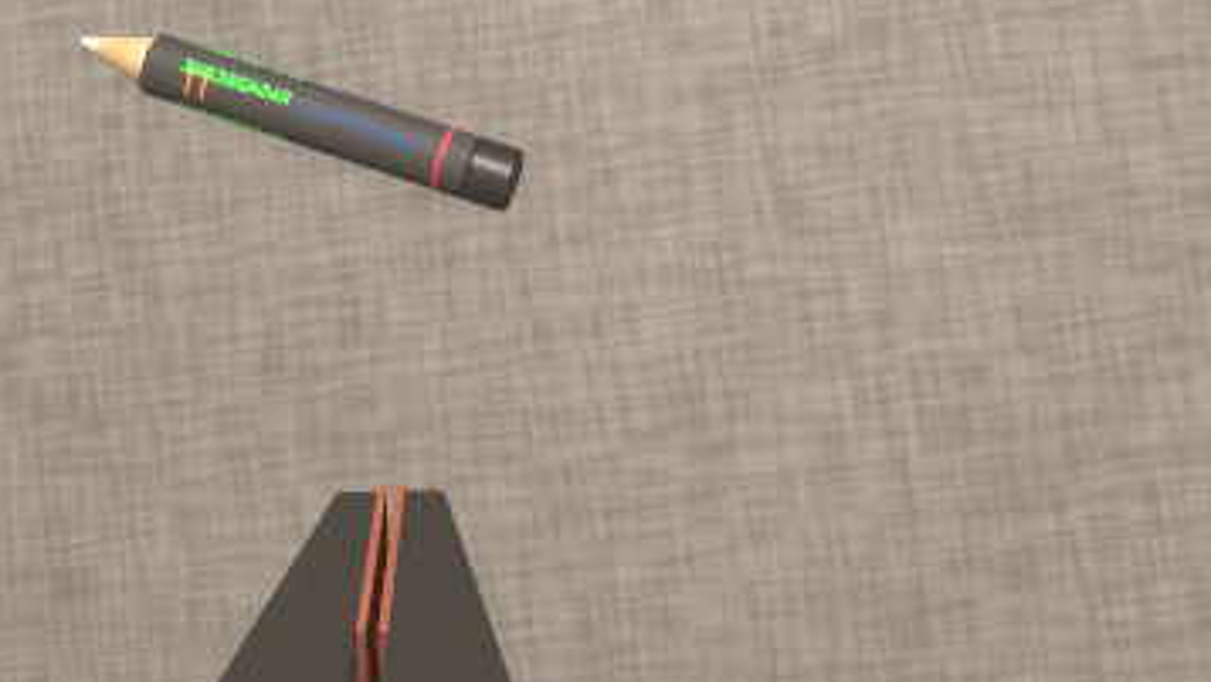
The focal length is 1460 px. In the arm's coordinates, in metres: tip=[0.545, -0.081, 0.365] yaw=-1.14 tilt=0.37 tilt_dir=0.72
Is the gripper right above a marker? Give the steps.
Marker: pixel (317, 117)
Spot straight below the gripper: (555, 403)
Error right in the picture ~ -0.065 m
Error up in the picture ~ 0.081 m
Picture right, in the arm's axes = (cos(yaw), sin(yaw)) = (cos(-1.14), sin(-1.14)) = (0.418, -0.909)
Picture up, in the arm's axes = (-sin(yaw), cos(yaw)) = (0.909, 0.418)
Move = error right * picture right + error up * picture up = -0.065 * (0.418, -0.909) + 0.081 * (0.909, 0.418) = (0.046, 0.093) m
New position = tip + move = (0.545, -0.081) + (0.046, 0.093) = (0.591, 0.012) m
Length of the move = sqrt(0.046**2 + 0.093**2) = 0.104 m
Lined up (within 0.02 m)? 0.104 >= 0.02, so no
